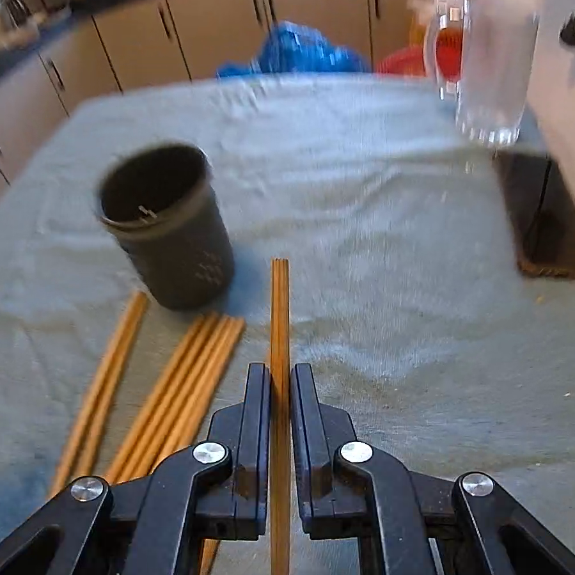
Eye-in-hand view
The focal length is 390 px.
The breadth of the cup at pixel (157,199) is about 6.9 centimetres.
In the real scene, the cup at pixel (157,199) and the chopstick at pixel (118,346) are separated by 11.6 centimetres, point to point.
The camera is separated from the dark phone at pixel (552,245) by 27.2 centimetres.
